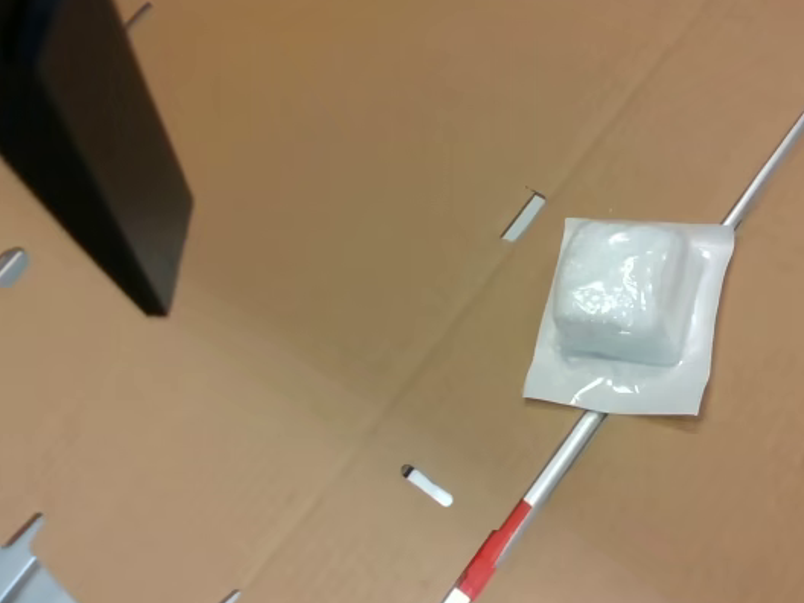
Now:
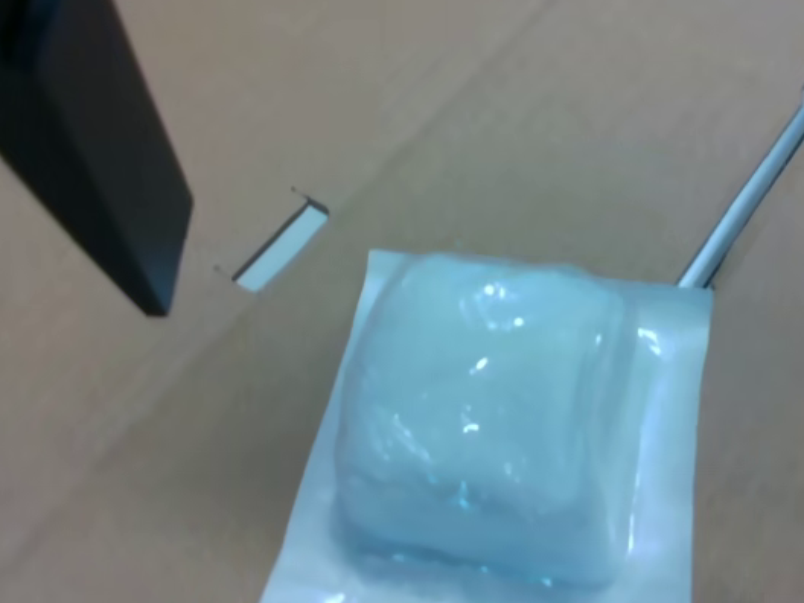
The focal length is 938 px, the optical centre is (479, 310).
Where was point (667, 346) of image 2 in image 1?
[713, 254]
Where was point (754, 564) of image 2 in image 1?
[746, 353]
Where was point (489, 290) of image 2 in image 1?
[616, 236]
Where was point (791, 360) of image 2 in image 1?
[777, 258]
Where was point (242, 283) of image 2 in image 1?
[506, 238]
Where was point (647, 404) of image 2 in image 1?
[699, 284]
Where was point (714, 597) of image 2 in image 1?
[726, 368]
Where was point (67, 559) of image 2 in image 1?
[444, 364]
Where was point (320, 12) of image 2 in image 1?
[534, 80]
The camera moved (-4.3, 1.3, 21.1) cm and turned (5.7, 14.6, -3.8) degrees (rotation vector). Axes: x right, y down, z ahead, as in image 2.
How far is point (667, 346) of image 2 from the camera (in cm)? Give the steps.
In image 1: (713, 254)
Lens distortion: small
With the camera's turn undone = (713, 254) rotated by (-5.7, -14.6, 3.8) degrees = (469, 355)
Parallax in x = 469 − 667 = -198 px
Pixels from centre = 469 − 479 = -10 px
Depth = (focal length × move right − pixels from centre × move ahead) / parallax = (938 × (-4.3) − (-10) × 21.1) / (-198) = (-4033.4 − (-211)) / (-198) = -3822.4 / (-198) = 19.3 cm
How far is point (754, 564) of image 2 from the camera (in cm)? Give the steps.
In image 1: (746, 353)
Lens distortion: small
With the camera's turn undone = (746, 353) rotated by (-5.7, -14.6, 3.8) degrees = (495, 454)
Parallax in x = 495 − 754 = -259 px
Pixels from centre = 495 − 479 = 16 px
Depth = (focal length × move right − pixels from centre × move ahead) / parallax = (938 × (-4.3) − 16 × 21.1) / (-259) = (-4033.4 − 337.6) / (-259) = -4371 / (-259) = 16.9 cm
